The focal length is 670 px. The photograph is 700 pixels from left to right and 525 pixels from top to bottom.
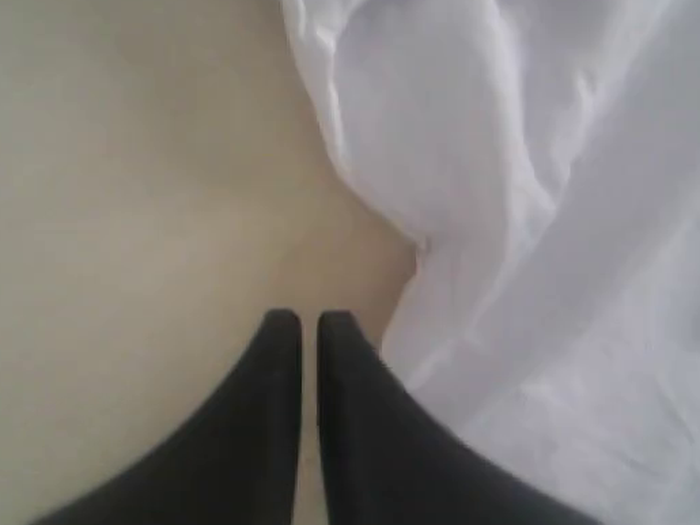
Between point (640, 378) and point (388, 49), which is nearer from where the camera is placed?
point (388, 49)

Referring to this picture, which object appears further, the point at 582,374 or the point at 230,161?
the point at 582,374

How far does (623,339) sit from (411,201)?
0.100 metres

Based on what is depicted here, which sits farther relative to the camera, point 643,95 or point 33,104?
point 643,95

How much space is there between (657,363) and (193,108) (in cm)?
18.8

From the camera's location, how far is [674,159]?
0.236 metres

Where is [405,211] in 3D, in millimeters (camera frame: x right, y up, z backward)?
(17, 16, -206)

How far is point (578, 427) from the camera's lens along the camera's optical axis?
251mm

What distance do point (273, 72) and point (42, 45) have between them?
6.2 cm

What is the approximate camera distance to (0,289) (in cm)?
18.2

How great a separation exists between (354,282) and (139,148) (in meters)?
0.077

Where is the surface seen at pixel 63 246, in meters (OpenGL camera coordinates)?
(-0.080, 0.004, -0.184)

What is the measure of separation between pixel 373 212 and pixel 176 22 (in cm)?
8.0

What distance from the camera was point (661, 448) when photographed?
26.5cm

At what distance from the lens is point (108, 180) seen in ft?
0.602

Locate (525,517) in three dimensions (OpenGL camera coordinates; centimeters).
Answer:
(1.6, -2.3, -6.4)

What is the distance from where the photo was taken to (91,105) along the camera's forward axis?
0.178m

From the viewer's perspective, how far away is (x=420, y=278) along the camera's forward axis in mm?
218

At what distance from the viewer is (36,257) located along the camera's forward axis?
0.183 metres

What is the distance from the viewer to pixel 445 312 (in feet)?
0.720
